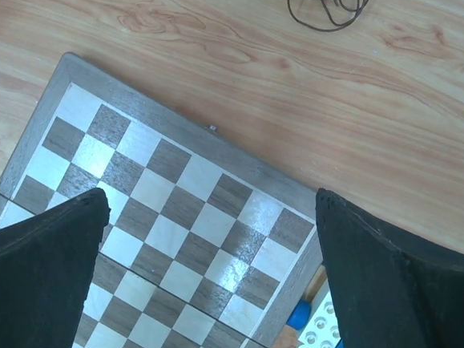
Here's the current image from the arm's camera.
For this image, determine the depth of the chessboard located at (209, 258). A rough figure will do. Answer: 306 mm
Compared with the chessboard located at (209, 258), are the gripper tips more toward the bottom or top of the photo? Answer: top
